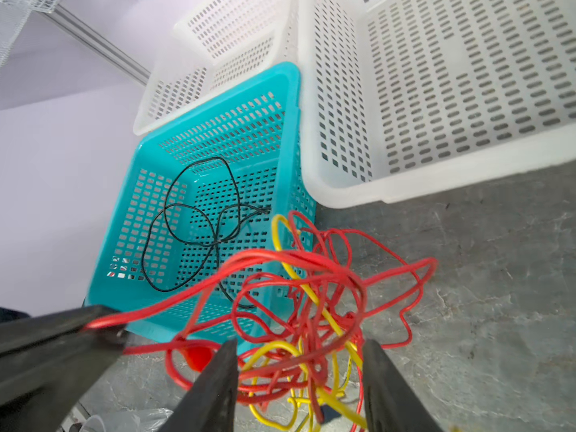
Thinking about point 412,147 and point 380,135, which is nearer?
point 412,147

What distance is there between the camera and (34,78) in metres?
0.611

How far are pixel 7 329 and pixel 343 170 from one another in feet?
0.716

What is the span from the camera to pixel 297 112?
0.233m

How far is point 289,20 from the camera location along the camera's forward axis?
30.7cm

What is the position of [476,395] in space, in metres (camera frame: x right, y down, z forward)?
(0.139, 0.123, 0.197)

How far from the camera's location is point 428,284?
9.24 inches

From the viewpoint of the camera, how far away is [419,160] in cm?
26.1

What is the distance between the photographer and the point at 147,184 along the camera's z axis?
1.531ft

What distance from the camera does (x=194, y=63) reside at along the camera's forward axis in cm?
58.9

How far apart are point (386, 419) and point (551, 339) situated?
0.201 meters

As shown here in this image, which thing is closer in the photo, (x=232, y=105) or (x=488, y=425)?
(x=488, y=425)

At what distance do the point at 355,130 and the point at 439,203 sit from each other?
0.353 ft

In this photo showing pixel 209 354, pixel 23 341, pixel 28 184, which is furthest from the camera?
pixel 28 184

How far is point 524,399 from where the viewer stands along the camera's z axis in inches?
7.14

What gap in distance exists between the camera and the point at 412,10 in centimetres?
31.8

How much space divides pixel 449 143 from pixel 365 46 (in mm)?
187

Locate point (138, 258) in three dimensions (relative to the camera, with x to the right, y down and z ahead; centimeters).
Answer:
(-23.8, 6.2, 44.5)

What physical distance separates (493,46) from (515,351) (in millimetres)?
259

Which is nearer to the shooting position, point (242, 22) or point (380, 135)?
point (380, 135)

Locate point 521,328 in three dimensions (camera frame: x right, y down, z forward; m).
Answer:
(0.169, 0.076, 0.191)

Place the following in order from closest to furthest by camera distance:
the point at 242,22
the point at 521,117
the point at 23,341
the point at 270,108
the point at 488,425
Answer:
the point at 23,341, the point at 488,425, the point at 521,117, the point at 270,108, the point at 242,22

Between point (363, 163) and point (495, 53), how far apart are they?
0.160 m
